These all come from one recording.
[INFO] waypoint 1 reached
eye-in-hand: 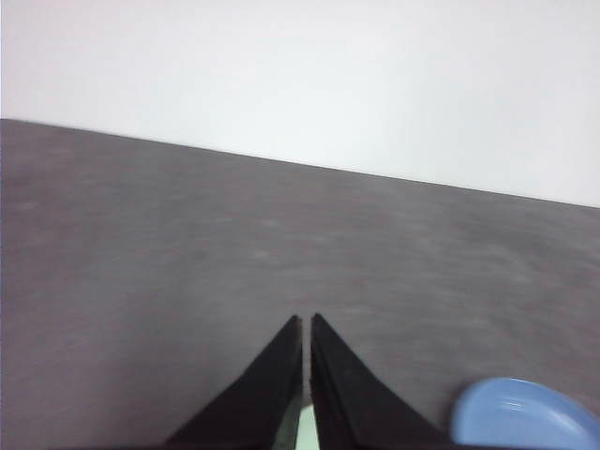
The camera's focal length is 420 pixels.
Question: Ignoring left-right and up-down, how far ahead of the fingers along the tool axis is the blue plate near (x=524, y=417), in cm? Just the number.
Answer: 25

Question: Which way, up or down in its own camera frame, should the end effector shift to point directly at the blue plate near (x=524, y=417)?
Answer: down

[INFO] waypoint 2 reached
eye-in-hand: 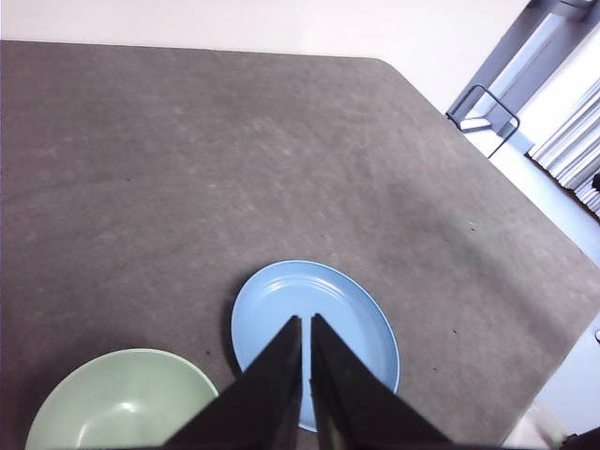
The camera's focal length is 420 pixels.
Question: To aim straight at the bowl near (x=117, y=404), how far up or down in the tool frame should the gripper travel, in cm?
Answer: down by 20

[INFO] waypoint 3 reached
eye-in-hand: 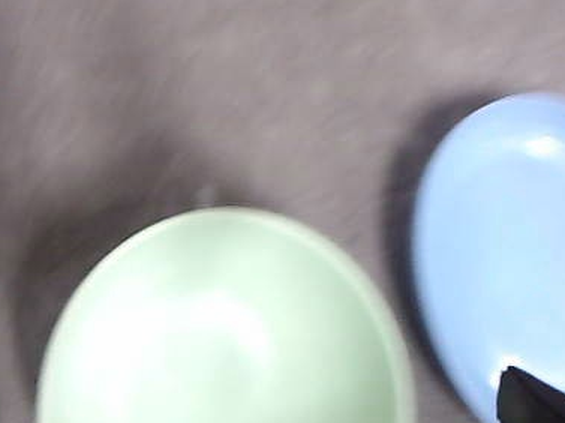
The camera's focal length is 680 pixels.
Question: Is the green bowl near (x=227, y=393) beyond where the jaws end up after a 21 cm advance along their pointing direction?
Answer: no

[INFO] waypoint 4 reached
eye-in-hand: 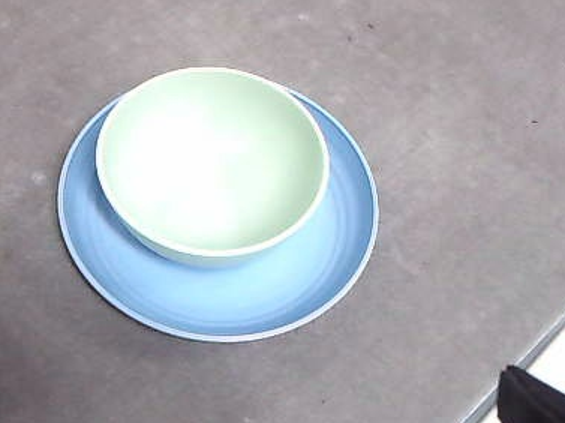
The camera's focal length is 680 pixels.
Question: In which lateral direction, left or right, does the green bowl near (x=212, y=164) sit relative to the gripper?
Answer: left

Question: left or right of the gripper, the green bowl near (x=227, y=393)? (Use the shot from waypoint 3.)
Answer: left

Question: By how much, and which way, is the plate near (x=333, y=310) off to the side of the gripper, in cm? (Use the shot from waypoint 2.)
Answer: right by 3

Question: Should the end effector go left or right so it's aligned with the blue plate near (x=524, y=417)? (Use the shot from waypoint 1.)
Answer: right

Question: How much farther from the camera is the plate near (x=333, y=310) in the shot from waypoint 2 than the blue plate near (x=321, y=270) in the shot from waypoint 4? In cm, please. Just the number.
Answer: 10

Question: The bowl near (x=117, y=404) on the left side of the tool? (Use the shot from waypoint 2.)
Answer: yes

